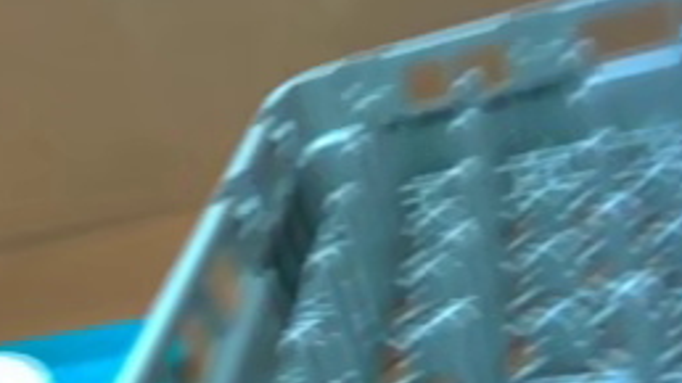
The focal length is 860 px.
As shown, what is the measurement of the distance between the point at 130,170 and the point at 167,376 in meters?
0.38

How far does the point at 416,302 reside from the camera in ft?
1.48

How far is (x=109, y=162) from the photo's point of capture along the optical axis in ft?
2.19

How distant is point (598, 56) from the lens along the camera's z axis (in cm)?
52.0

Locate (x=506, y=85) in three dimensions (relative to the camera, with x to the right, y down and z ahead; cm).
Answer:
(8.8, -5.7, 51.1)

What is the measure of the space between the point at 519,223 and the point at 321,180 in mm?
117

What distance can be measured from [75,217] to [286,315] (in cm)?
33.9

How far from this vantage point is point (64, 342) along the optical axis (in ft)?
1.62

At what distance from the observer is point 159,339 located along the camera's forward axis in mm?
300

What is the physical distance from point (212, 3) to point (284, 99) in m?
0.13

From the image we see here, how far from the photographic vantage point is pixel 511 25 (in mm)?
497

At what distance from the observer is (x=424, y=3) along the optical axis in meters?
0.58

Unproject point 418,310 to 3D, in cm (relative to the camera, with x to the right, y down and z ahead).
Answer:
(3.7, 6.0, 44.1)

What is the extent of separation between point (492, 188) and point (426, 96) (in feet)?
0.24

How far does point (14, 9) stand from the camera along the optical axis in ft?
2.03

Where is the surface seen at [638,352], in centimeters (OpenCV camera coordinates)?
(10.7, 6.1, 34.2)

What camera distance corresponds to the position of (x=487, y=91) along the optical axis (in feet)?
1.70

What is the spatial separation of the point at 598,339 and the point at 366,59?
217mm
